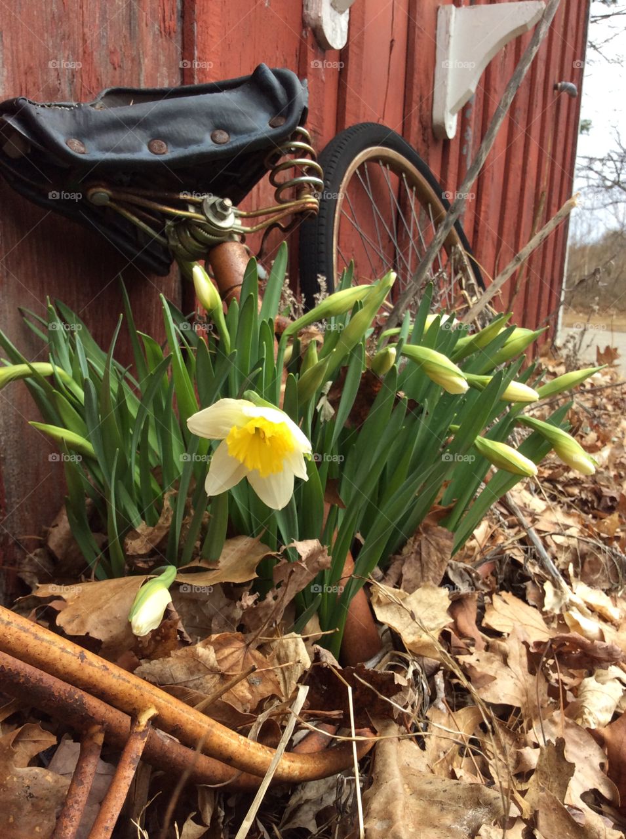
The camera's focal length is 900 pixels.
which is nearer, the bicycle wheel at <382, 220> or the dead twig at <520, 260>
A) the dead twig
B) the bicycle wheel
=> A
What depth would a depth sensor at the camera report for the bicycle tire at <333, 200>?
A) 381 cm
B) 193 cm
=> B
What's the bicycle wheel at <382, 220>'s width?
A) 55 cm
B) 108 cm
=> A
